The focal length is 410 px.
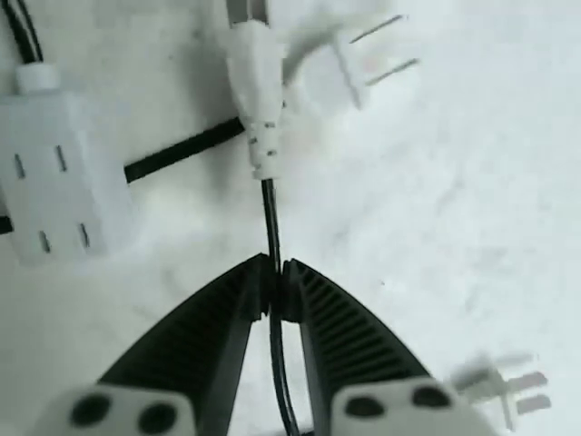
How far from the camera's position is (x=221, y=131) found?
0.137 m

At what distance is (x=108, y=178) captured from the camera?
0.136 metres

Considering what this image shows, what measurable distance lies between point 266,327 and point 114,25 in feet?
0.382

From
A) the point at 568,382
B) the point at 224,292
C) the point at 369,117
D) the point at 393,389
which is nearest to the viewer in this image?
the point at 393,389

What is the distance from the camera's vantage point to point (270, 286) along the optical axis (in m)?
0.128

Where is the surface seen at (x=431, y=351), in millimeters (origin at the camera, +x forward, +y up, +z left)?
(165, -55, -58)

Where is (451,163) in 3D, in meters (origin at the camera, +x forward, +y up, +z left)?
(0.142, 0.017, -0.057)

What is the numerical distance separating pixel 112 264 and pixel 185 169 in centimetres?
4.6

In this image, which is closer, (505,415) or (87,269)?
(87,269)

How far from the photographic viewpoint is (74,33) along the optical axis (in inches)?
5.02

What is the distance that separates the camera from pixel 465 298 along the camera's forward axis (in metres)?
0.158

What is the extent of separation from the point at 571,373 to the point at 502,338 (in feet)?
0.121

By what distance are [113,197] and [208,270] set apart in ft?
0.137

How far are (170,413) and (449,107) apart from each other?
12.0 cm

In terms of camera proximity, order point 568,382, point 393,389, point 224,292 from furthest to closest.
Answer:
point 568,382 > point 224,292 > point 393,389

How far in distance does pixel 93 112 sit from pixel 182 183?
0.117 feet

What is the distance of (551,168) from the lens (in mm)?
143

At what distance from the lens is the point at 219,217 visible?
147mm

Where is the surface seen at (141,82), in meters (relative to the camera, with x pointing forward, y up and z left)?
(0.132, 0.041, 0.046)

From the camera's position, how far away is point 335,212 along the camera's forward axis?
14.7 cm

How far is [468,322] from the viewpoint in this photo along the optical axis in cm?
16.1

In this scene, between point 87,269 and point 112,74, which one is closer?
point 112,74
